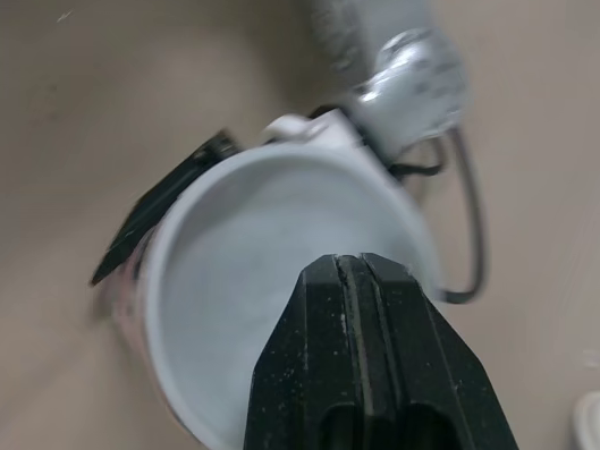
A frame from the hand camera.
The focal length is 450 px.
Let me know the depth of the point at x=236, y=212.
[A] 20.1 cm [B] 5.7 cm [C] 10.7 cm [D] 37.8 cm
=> [C]
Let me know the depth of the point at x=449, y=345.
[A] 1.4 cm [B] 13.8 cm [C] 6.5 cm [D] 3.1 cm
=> [C]
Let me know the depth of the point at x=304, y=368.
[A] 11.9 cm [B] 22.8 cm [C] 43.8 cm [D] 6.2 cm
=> [D]
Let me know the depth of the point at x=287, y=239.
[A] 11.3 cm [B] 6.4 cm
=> [A]
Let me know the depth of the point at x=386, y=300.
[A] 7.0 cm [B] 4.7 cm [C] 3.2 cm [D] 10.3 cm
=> [A]
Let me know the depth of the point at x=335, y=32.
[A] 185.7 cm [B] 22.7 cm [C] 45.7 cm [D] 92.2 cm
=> [B]
